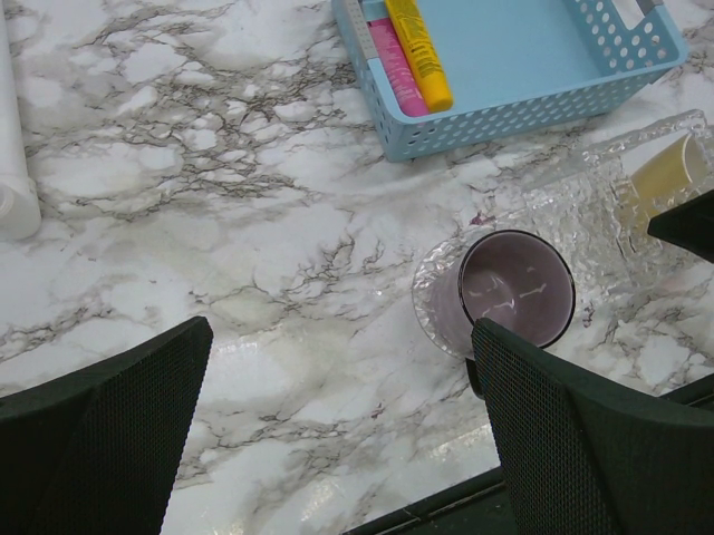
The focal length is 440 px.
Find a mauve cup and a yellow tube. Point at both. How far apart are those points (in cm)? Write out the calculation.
Mauve cup: pixel (511, 279), depth ≈ 37.6 cm
Yellow tube: pixel (409, 27), depth ≈ 43.2 cm
Gap in the image plane ≈ 26.3 cm
Depth gap = 43.2 − 37.6 = 5.6 cm
Distance = √(gap in the image plane² + depth gap²) = √(26.3² + 5.6²) = 26.9 cm
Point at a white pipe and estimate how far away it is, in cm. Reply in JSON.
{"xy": [18, 194], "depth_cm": 32.9}
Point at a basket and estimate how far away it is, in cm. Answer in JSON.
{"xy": [529, 64], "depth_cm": 47.2}
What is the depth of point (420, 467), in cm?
35.7
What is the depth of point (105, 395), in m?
0.09
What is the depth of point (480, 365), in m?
0.14
